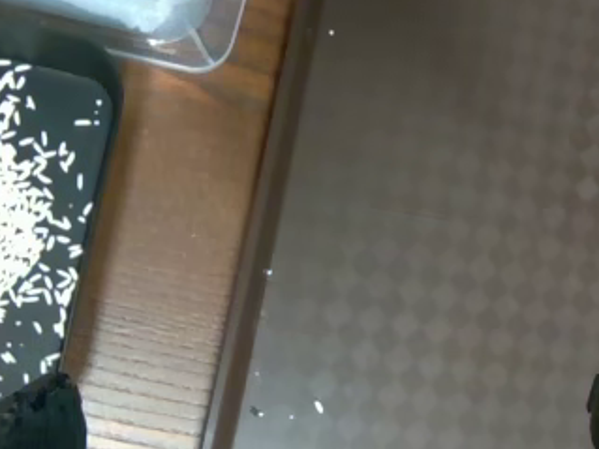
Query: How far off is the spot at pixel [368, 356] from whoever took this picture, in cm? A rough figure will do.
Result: 31 centimeters
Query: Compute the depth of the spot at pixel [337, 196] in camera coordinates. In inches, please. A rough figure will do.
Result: 12 inches
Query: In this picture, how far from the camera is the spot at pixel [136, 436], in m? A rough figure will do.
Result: 0.29 meters
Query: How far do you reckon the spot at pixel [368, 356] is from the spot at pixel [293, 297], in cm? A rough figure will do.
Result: 5 centimeters
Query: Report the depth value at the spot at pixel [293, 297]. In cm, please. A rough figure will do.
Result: 30 centimeters
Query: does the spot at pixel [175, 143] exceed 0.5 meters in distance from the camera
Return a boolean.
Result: False
